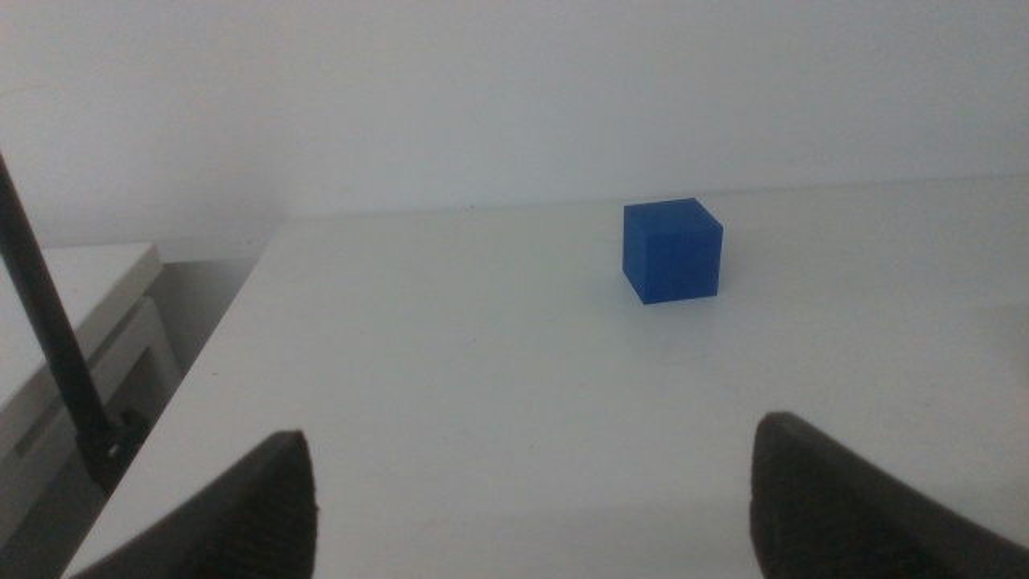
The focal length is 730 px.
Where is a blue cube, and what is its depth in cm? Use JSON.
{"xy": [672, 250], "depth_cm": 46.6}
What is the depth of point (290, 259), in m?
0.572
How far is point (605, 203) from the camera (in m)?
0.627
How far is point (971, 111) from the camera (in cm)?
59.3
